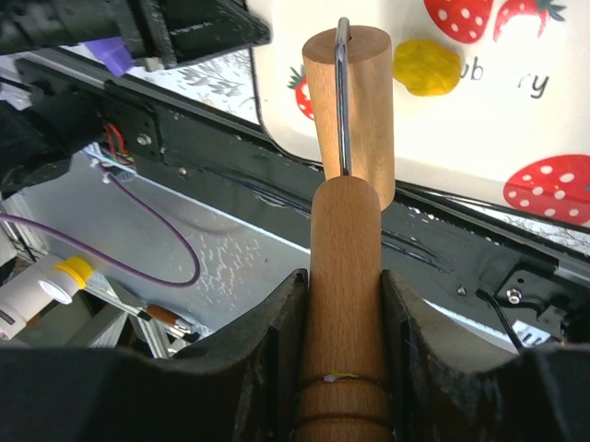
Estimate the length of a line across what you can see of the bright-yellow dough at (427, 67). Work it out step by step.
True size ≈ 3.7 cm
Edge pixels: (427, 40), (427, 95)
Apparent size = 95 - 40 = 55 px
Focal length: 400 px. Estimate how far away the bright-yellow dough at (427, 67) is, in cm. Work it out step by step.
Distance from the camera = focal length · true size / apparent size = 400 · 3.7 / 55 = 26.9 cm
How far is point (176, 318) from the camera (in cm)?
75.7
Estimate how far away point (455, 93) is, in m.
0.301
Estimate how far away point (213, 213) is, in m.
0.514
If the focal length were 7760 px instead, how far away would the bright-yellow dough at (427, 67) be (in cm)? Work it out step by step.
Distance from the camera = focal length · true size / apparent size = 7760 · 3.7 / 55 = 522.0 cm
